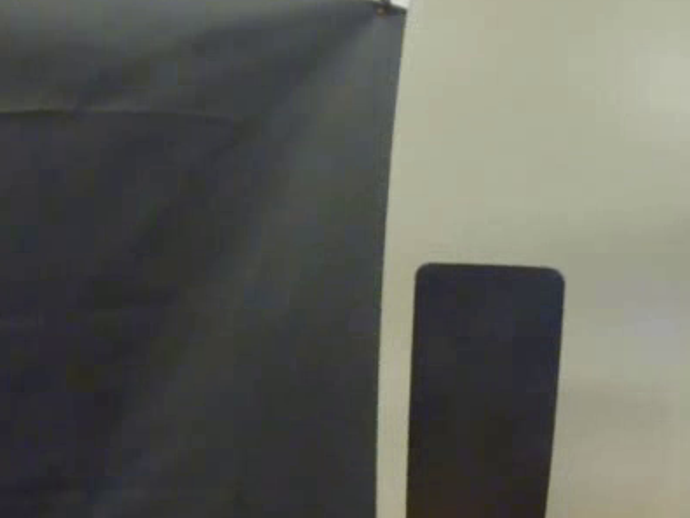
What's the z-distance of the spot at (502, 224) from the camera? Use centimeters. 14.1
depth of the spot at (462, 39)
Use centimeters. 16.9
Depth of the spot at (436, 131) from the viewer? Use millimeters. 165
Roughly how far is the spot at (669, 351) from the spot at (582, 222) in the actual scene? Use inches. 1.6
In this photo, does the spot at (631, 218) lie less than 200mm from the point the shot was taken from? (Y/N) Y
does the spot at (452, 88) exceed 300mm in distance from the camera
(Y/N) N
